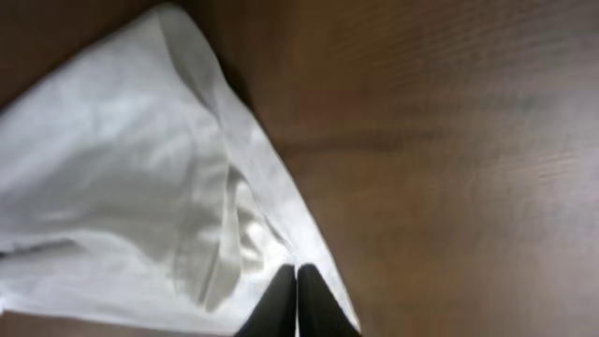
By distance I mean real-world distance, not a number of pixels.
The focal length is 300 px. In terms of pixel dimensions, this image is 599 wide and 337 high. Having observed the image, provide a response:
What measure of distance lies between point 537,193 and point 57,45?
224mm

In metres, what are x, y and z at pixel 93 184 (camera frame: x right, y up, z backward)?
(-0.127, -0.011, -0.188)

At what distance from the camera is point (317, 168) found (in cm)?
14.4

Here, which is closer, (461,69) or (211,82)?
(461,69)

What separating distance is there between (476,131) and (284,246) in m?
0.110

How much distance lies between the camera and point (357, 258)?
6.68 inches

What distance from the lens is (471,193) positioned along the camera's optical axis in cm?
12.8

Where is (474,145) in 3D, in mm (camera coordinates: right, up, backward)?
(69, 8, -117)

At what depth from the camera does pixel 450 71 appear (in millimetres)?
105

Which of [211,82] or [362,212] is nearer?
[211,82]

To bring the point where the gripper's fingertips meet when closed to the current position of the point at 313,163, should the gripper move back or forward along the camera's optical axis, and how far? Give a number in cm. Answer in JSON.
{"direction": "forward", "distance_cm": 4.9}

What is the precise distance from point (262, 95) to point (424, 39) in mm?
66

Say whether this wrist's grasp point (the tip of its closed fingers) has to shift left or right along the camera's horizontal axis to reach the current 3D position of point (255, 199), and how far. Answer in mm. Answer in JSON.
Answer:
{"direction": "left", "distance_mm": 21}

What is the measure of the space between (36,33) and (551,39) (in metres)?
0.214

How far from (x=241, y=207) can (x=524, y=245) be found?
0.441ft

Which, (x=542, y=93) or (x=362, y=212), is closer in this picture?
(x=542, y=93)

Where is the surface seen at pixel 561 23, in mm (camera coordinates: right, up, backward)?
(79, 43, -90)

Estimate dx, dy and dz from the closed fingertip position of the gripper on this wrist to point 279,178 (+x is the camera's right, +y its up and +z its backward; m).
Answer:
(-0.008, 0.030, -0.053)

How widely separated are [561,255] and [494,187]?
4.7 centimetres

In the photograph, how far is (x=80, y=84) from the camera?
0.151 m

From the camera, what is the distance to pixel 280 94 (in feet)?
0.423

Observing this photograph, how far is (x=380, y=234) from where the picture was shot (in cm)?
15.5

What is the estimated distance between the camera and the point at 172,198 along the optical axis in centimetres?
17.4

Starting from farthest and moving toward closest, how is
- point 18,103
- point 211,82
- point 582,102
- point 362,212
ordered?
1. point 18,103
2. point 362,212
3. point 211,82
4. point 582,102

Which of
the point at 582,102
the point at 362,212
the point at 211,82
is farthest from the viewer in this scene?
the point at 362,212

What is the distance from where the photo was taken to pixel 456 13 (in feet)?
0.315

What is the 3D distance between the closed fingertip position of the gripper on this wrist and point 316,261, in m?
0.082
